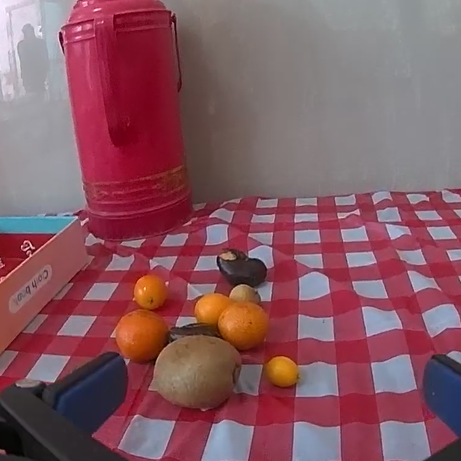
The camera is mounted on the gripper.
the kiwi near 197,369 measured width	2.2 in.
